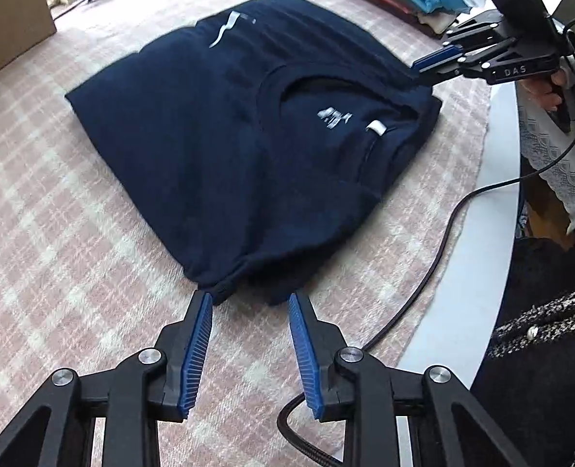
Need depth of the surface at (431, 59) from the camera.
About 206 mm from the camera.
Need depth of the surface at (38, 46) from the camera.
About 226 mm from the camera.
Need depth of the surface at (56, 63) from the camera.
About 218 mm from the camera.
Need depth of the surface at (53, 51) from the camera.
About 225 mm from the camera.
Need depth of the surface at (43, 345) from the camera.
About 128 mm from the camera.
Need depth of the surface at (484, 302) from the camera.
About 206 mm from the camera.
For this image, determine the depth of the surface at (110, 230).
It's about 168 mm away.
